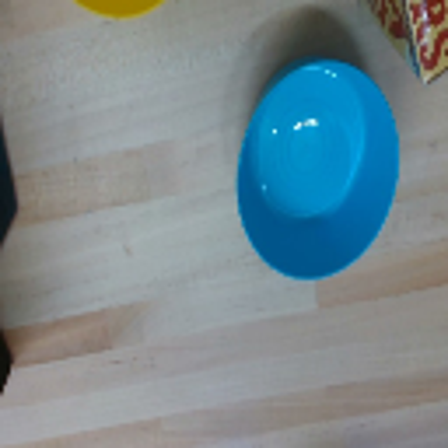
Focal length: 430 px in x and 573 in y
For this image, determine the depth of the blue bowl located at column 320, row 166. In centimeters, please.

It's about 35.4 cm away.

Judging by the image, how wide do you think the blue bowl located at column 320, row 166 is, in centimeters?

I'd say 11.8 cm.

